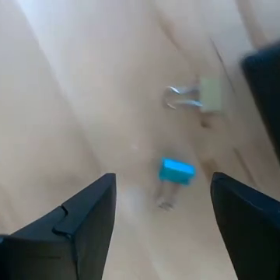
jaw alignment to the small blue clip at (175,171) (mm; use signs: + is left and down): [-5, -1]
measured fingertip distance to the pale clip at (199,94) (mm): 43
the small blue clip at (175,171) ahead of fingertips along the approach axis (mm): 9
